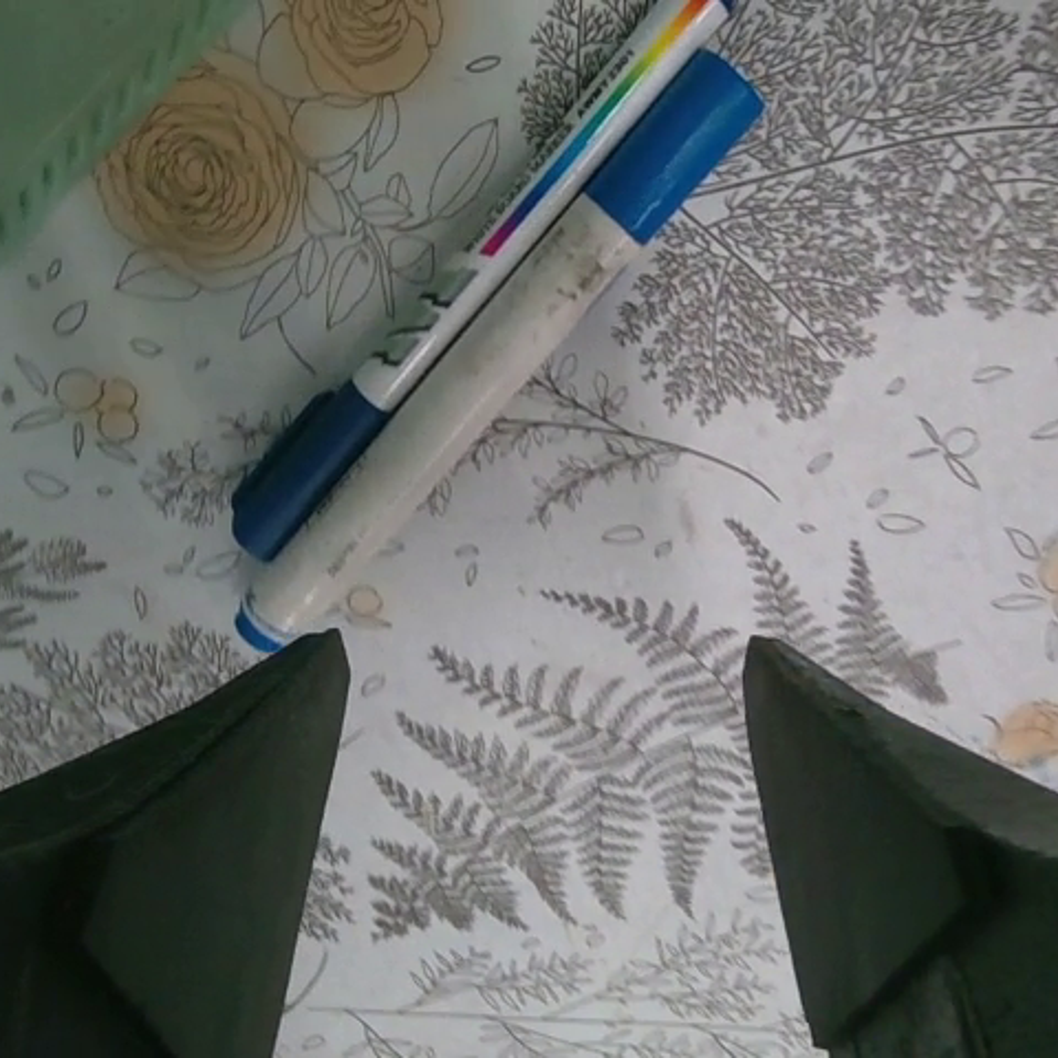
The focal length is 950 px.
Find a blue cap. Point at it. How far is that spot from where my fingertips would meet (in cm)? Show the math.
Where the fingertips would meet: at (541, 658), depth ~ 14.9 cm
Blue cap: at (710, 104), depth ~ 16.0 cm
Forward = object depth - fingertip depth = 16.0 - 14.9 = 1.1 cm
Right of the fingertips ~ 2.9 cm
Down from the fingertips ~ -9.2 cm
Straight-line distance = sqrt(forward**2 + right**2 + down**2) = sqrt(1.1**2 + 2.9**2 + (-9.2)**2) = 9.7 cm
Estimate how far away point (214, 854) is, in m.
0.093
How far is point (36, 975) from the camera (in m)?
0.062
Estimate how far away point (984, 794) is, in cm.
8.6
